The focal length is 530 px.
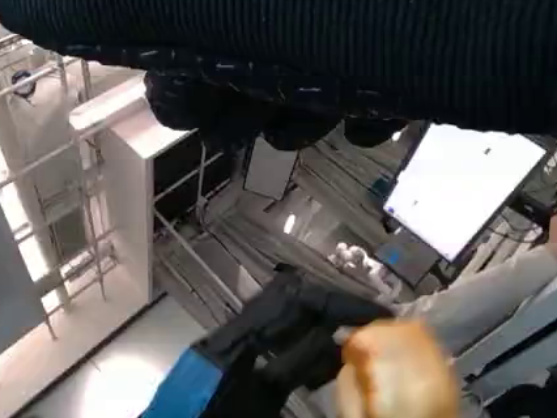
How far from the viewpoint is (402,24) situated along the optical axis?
0.07m

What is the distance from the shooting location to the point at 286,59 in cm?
7.9

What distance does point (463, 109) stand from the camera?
0.08 m

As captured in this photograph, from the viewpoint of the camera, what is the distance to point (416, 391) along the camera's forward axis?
203mm

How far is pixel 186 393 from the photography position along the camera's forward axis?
22.3 centimetres

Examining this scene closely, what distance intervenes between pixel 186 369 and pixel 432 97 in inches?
7.33

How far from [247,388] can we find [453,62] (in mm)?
198

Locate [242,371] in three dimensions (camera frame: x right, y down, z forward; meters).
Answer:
(-0.016, 0.073, 0.237)

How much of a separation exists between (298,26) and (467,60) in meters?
0.02

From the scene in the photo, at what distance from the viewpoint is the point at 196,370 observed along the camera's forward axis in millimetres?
227

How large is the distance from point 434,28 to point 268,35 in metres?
0.02

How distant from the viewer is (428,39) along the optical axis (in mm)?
72

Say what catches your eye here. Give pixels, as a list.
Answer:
- screen (459, 195)

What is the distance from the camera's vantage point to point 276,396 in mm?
248

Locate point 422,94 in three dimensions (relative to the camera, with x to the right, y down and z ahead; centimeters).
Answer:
(2.0, -1.6, 7.7)
